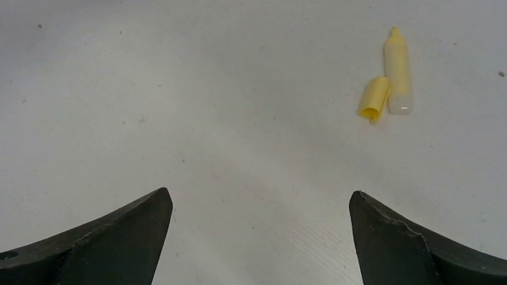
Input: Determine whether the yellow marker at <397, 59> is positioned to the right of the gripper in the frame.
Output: yes
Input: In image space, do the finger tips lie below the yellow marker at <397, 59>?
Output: yes
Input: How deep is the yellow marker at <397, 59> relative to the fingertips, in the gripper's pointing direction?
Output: 8.5 in
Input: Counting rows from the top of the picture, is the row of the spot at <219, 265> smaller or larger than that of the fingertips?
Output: larger
